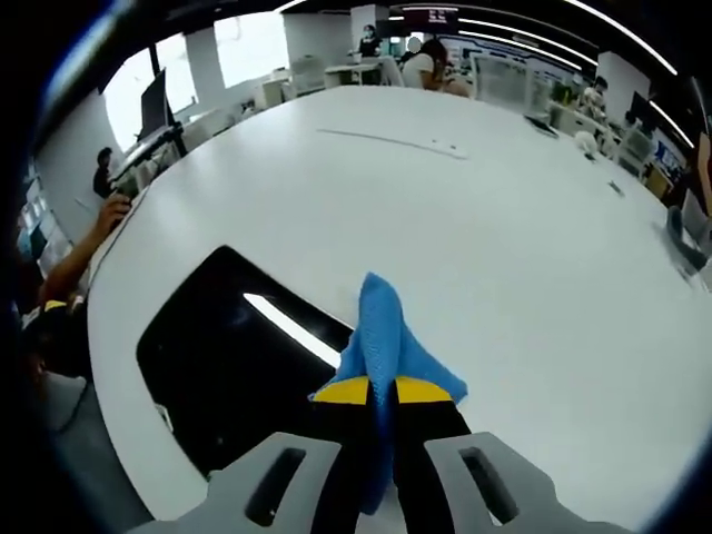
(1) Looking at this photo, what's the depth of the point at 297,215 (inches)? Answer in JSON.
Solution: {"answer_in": 9.2}
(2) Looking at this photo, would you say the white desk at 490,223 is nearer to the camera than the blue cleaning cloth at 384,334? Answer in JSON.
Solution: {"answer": false}
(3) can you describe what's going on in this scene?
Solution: a gripper is holding up a piece of blue cloth over a big white table, next to a shiny black flat panel. behind it is a bright office with windows, desks and a few people around. someone's arm is resting on the table's left edge.
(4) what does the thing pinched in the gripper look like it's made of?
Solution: it looks like soft woven fabric, probably something like microfiber.
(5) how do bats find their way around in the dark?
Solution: most bats use echolocation, making high-pitched sounds and listening for the echoes.
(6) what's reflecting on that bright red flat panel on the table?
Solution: the panel's black, and it's reflecting a strip of light
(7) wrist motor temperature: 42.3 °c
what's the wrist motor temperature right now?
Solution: it's 42.3 °c
